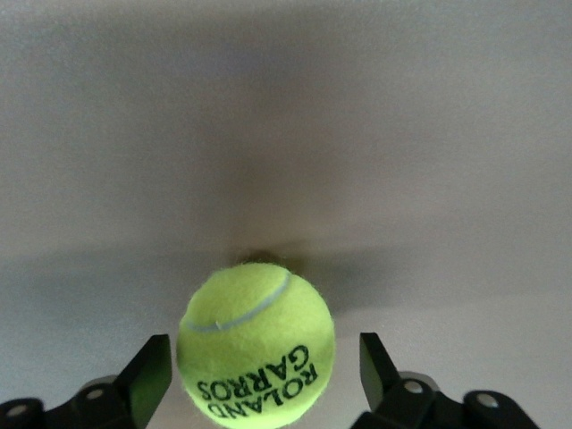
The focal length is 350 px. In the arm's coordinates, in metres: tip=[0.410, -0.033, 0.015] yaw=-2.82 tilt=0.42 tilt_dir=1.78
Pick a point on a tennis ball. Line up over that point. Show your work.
Tennis ball: at (256, 348)
Going straight down, the gripper lands at: (268, 311)
Gap right in the image ~ 0.002 m
Gap up in the image ~ 0.040 m (as if seen from straight overhead; perspective puts the point's pixel below the landing spot)
Image right, in the arm's axes = (cos(yaw), sin(yaw)) = (cos(-2.82), sin(-2.82)) = (-0.949, -0.316)
Image up, in the arm's axes = (-sin(yaw), cos(yaw)) = (0.316, -0.949)
Move = gap right * image right + gap up * image up = 0.002 * (-0.949, -0.316) + 0.040 * (0.316, -0.949) = (0.011, -0.039) m
Target = tip + move = (0.410, -0.033) + (0.011, -0.039) = (0.421, -0.072) m
Length of the move = sqrt(0.011**2 + (-0.039)**2) = 0.041 m
Lined up before moving (within 0.02 m)? 0.041 >= 0.02, so no
